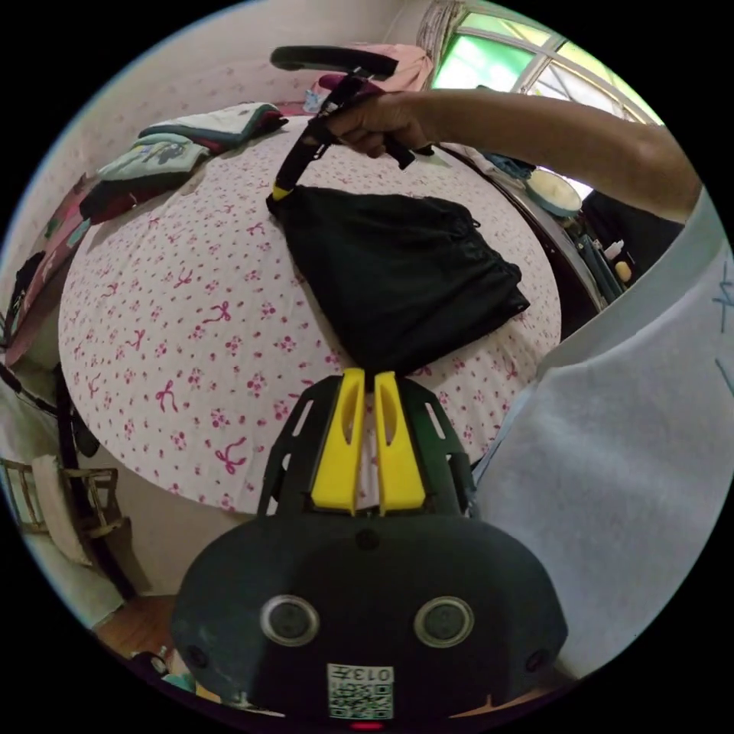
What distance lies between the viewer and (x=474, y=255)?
305 mm

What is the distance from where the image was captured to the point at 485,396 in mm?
265

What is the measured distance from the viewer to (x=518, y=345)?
0.316 metres

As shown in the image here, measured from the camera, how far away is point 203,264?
8.89 inches

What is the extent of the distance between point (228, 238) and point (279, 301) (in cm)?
16.0

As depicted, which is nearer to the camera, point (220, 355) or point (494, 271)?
point (220, 355)

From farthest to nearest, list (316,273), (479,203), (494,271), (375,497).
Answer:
1. (479,203)
2. (494,271)
3. (316,273)
4. (375,497)

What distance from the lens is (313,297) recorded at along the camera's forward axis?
0.249m

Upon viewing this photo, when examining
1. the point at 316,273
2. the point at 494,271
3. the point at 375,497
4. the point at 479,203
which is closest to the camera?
the point at 375,497

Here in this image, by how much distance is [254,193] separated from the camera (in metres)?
0.290

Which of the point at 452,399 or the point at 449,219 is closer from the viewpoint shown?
the point at 452,399

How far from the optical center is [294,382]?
8.42 inches

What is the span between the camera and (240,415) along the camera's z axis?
191mm

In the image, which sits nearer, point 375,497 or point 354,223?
point 375,497

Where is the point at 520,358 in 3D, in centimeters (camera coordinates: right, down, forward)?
(25.3, -2.3, 30.8)

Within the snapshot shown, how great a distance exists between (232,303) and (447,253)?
317 mm

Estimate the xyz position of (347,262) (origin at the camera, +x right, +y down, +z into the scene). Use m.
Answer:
(-0.027, -0.139, 0.251)

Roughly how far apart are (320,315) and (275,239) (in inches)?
6.01

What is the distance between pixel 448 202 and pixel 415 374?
36.2 cm

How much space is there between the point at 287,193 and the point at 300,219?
6.9cm

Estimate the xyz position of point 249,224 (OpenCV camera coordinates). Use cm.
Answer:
(-19.1, -23.6, 26.4)

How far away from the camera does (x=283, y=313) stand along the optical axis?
234 millimetres

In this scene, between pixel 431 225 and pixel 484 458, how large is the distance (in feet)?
1.251
